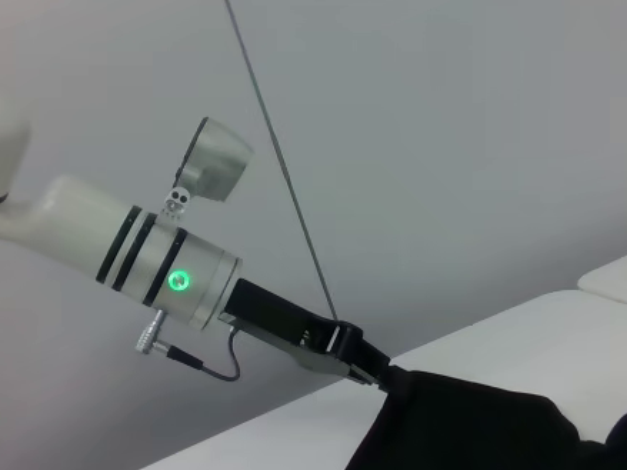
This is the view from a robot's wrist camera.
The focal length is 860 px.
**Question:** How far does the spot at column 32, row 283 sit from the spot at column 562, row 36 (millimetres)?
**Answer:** around 565 millimetres

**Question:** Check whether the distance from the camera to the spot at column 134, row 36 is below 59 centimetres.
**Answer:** no

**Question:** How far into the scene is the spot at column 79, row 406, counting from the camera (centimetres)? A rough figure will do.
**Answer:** around 83 centimetres

